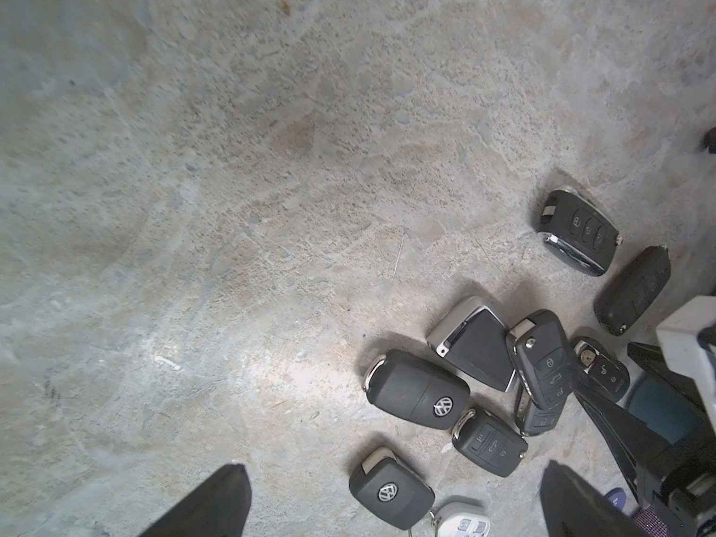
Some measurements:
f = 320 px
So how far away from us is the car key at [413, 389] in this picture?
It's about 17.6 centimetres away.

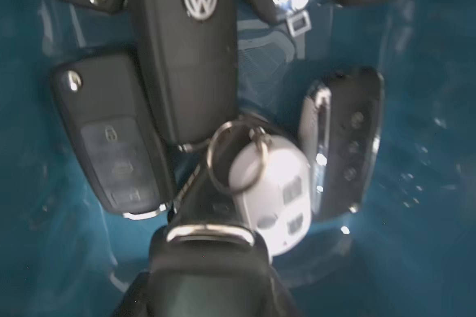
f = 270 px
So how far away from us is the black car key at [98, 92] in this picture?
It's about 9.3 centimetres away.

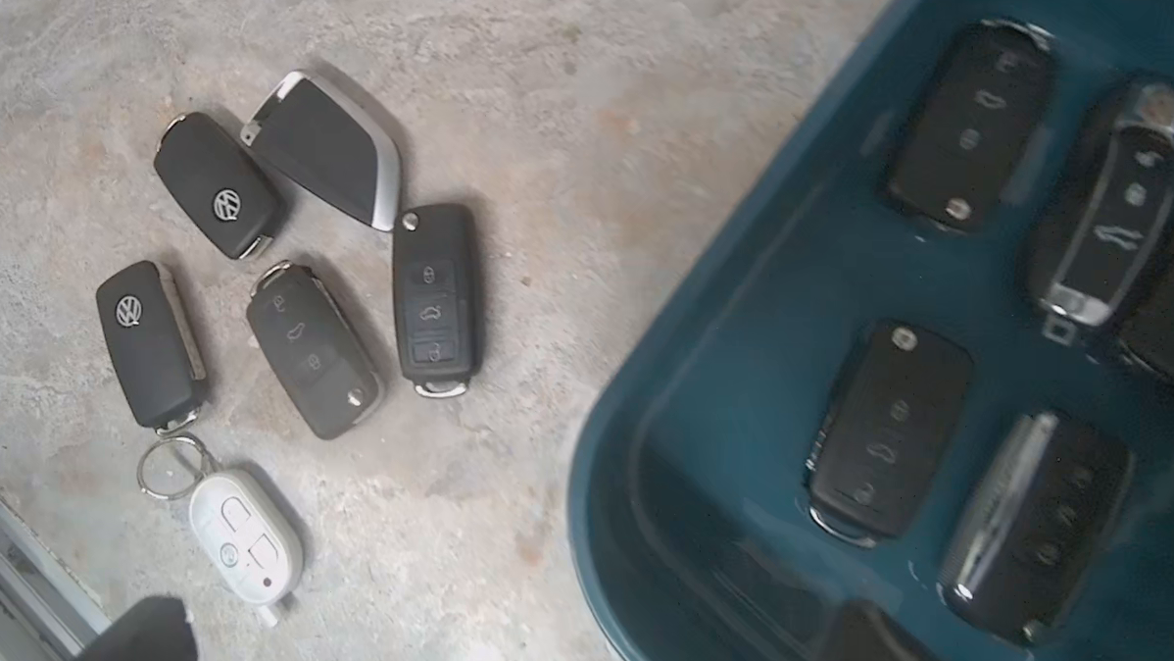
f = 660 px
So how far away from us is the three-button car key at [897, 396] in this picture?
It's about 21.3 centimetres away.

